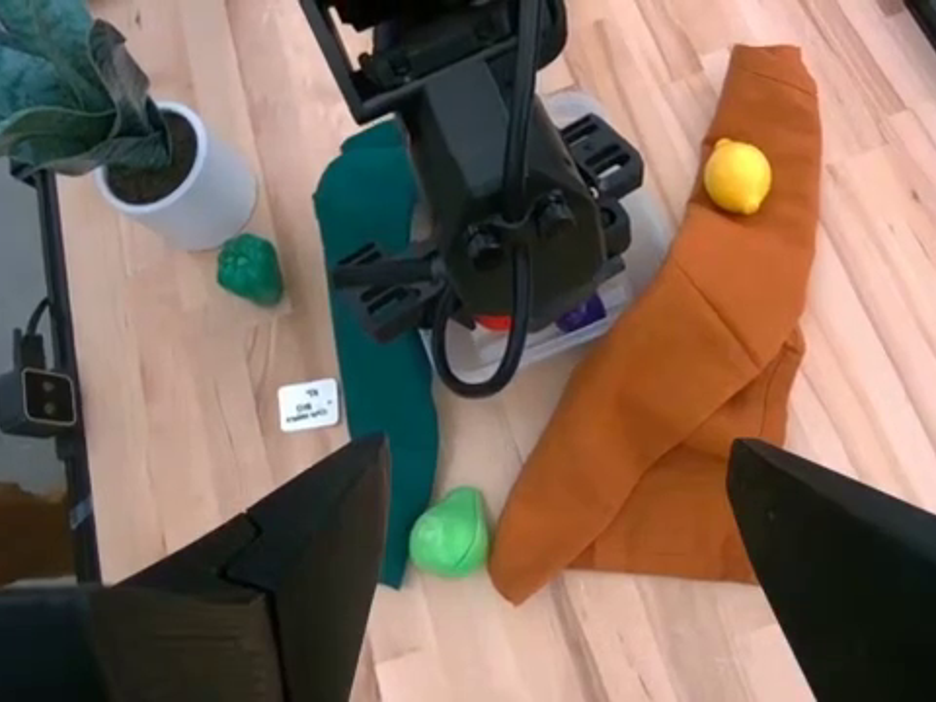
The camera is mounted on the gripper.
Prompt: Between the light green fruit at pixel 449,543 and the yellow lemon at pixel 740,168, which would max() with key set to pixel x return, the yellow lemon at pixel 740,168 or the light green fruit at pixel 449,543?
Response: the yellow lemon

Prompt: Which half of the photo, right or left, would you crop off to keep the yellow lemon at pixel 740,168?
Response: left

